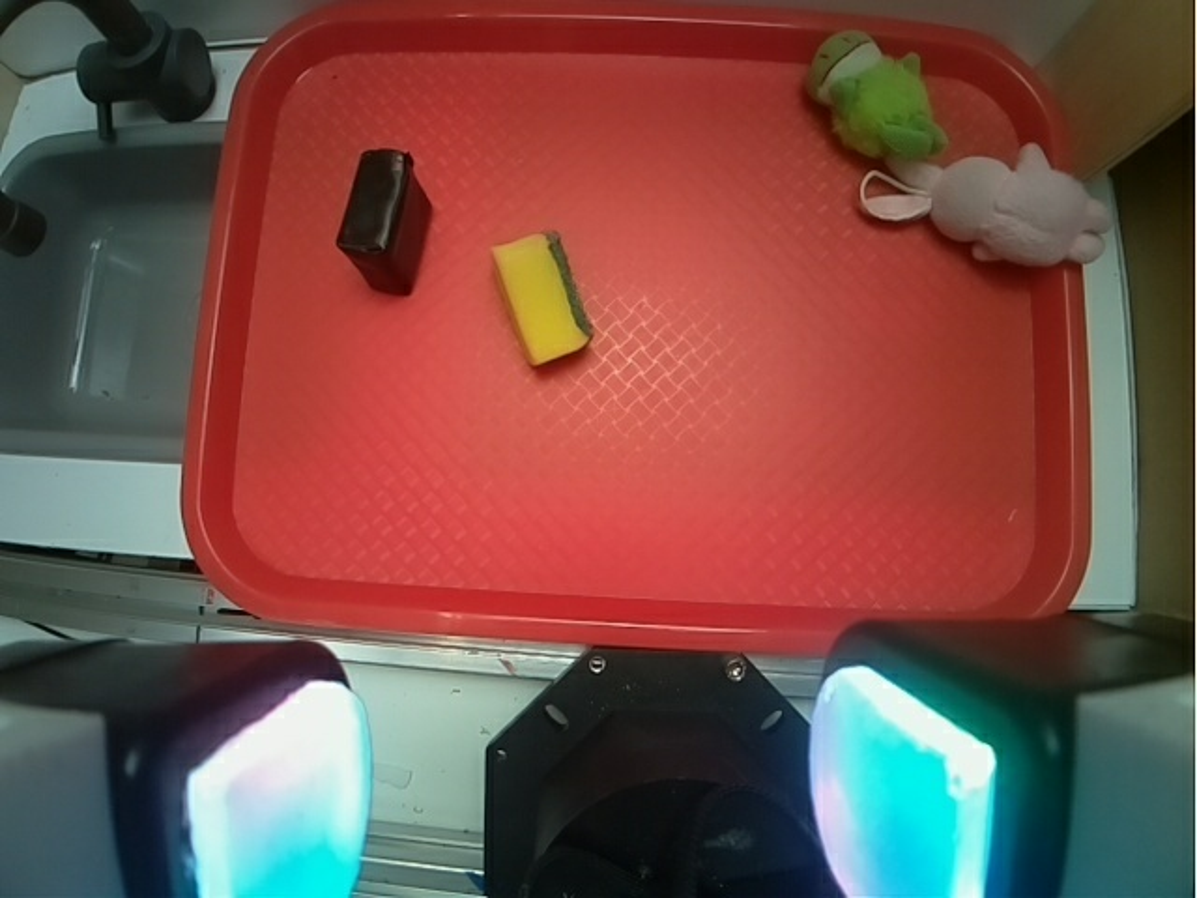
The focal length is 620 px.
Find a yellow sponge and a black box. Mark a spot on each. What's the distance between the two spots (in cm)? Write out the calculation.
Yellow sponge: at (543, 296), depth ≈ 27.0 cm
Black box: at (384, 219), depth ≈ 26.6 cm
Difference in the image plane ≈ 7.7 cm
Depth difference = 27.0 − 26.6 = 0.4 cm
Distance = √(difference in the image plane² + depth difference²) = √(7.7² + 0.4²) = 7.7 cm
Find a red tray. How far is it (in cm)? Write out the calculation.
Position in the image: (634, 599)
Edge pixels: (202, 303), (1086, 345)
Apparent size = √((1086 − 202)² + (345 − 303)²) = 885 px
True size ≈ 42.3 cm
Distance = focal length × true size / apparent size = 620 × 42.3 / 885 = 29.6 cm
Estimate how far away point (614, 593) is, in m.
0.284
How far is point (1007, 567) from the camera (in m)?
0.277
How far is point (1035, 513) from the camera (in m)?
0.279
